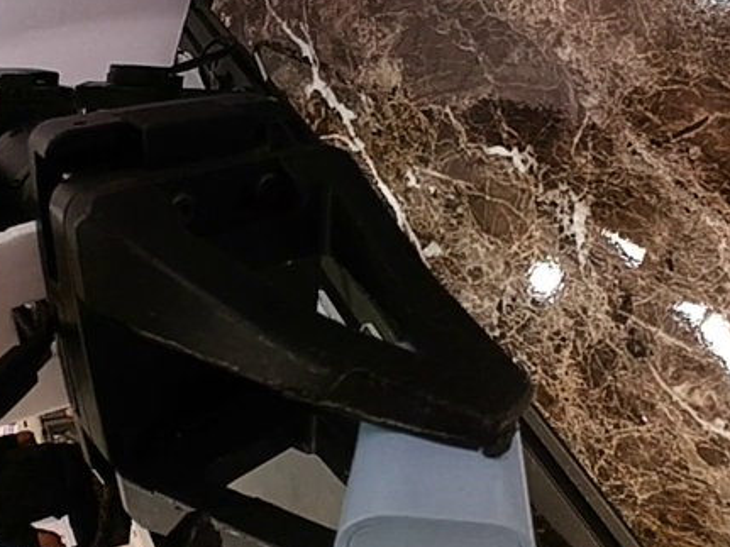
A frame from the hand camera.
camera distance difference the surface at 444,151 vs the surface at 708,339:
10.2 cm.
the surface at 192,55 depth from viewpoint:
55.1 cm.
more distant of the surface at 514,302 / the surface at 77,63:
The surface at 77,63.
the surface at 708,339 → the surface at 34,300 length:
22.1 cm.
the surface at 383,146/the surface at 34,300 farther from lens:
The surface at 383,146.
line length the surface at 77,63 to the surface at 444,151:
45.1 cm.
distance the surface at 383,146 to the surface at 192,55:
32.5 cm.
